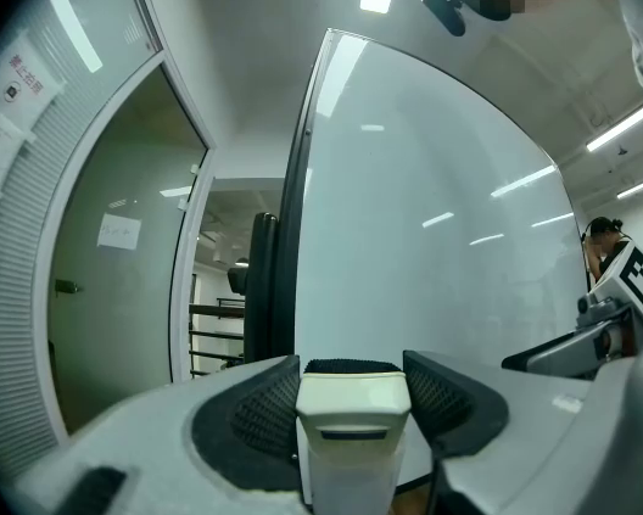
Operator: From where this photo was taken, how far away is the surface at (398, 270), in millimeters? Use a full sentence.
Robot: From the lens, the surface at (398, 270) is about 172 mm away.
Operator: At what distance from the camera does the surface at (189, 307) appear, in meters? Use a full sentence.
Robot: The surface at (189, 307) sits 1.277 m from the camera.
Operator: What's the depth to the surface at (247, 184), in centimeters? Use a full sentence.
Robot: From the lens, the surface at (247, 184) is about 161.8 cm away.
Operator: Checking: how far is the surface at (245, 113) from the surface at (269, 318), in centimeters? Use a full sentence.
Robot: The distance of the surface at (245, 113) from the surface at (269, 318) is about 233.0 cm.
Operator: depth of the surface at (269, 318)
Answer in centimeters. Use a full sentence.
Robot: Relative to the camera, the surface at (269, 318) sits at a depth of 14.2 cm.
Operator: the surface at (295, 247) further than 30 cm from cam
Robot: No.
